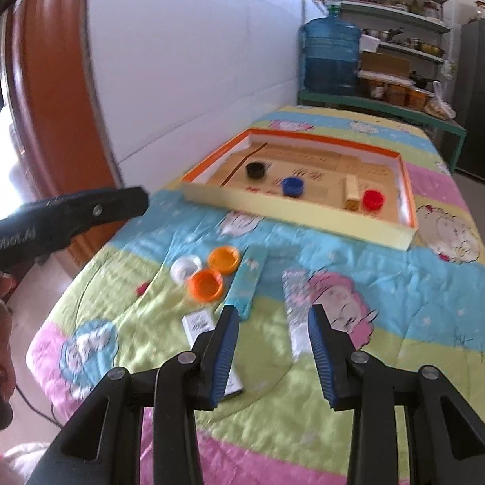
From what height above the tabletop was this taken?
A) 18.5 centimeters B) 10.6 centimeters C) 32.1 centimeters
A
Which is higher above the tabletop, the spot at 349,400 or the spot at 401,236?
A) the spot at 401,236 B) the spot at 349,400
B
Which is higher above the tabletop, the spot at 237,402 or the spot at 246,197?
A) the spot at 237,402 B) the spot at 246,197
B
